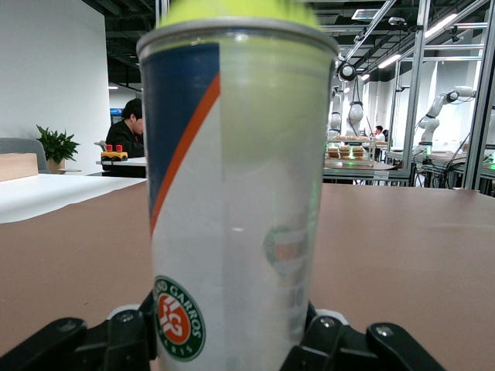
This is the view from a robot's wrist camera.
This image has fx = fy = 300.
Calculate the tool-frame translation, excluding approach, that aligns the gripper with the tennis ball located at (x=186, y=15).
Left: 0.7 cm, up: 11.7 cm
What depth would a depth sensor at the camera report for the tennis ball?
8.2 cm
